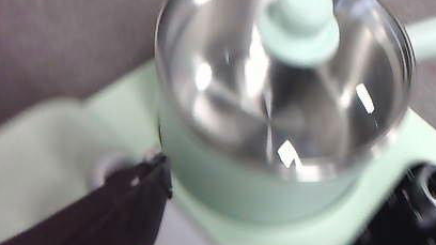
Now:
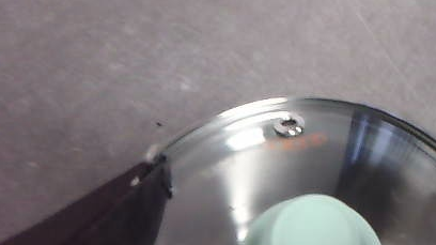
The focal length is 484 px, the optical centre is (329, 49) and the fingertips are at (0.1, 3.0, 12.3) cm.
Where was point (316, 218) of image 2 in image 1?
out of view
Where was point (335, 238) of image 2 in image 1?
[319, 3]
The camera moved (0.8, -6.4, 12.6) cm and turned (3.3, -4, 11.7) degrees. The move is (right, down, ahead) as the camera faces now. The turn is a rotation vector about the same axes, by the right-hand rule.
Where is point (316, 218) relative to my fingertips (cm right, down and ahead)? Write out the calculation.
Match in image 1: out of view, so can't triangulate
Depth by eye ≈ 14.1 cm
Right of the camera = (x - centre x) * depth / focal length = (316 - 329) * 14.1 / 484 = -0.4 cm
Down from the camera = (y - centre y) * depth / focal length = (218 - 49) * 14.1 / 484 = 4.9 cm
Offset = (right, down, depth) - fingertips = (-0.4, 4.9, 14.1) - (0.1, 3.0, 12.3) = (-0.5, 1.9, 1.8) cm
Between the fingers? no
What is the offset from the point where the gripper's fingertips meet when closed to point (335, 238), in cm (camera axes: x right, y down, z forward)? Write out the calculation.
Match in image 1: (319, 3)
Lens distortion: small
Without the rotation = (319, 3) rotated by (-3.3, 4, -11.7) degrees = (346, 30)
Shift in y = 30 - 238 = -208 px
Pixels from centre = 30 - 49 = -19 px
Depth = (focal length * move down - pixels from centre * move ahead) / shift = (484 * (-6.4) - (-19) * 12.6) / (-208) = (-3097.6 - (-239.4)) / (-208) = -2858.2 / (-208) = 13.7 cm
Right of the camera = (x - centre x) * depth / focal length = (335 - 329) * 13.7 / 484 = 0.2 cm
Down from the camera = (y - centre y) * depth / focal length = (238 - 49) * 13.7 / 484 = 5.3 cm
Offset = (right, down, depth) - fingertips = (0.2, 5.3, 13.7) - (0.1, 3.0, 12.3) = (0.1, 2.3, 1.4) cm
Between the fingers? no
